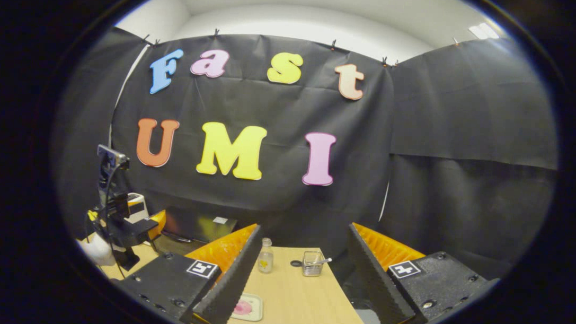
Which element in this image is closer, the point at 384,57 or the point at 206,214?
the point at 206,214

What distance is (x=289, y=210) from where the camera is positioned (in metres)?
0.769

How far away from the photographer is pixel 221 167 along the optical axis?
0.735 metres

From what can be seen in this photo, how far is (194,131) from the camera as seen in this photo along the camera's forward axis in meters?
0.715

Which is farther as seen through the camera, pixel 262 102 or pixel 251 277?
pixel 262 102

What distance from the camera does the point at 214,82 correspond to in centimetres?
72.3

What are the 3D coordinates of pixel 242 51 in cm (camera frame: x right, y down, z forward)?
(-26.5, -66.9, 73.4)

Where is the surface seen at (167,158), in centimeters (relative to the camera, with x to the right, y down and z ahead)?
(-58.9, -2.2, 69.9)

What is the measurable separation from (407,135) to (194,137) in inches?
39.73

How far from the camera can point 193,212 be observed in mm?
587

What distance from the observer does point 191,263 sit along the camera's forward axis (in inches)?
2.73

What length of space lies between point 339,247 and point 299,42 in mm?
1313

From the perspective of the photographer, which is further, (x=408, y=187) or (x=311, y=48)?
(x=311, y=48)

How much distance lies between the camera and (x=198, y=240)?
414 mm

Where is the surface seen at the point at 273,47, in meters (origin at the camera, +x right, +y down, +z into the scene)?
(-0.099, -0.701, 0.753)

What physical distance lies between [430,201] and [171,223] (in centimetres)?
97.0

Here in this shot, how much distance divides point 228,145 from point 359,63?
88.9 cm

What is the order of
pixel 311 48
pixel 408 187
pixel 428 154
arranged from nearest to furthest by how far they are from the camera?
pixel 428 154
pixel 408 187
pixel 311 48

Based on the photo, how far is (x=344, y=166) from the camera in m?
0.801

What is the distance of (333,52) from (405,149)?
2.410ft

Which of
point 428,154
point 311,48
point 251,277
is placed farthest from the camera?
point 311,48

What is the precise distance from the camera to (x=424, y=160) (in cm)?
58.3

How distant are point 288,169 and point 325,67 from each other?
64.6 cm
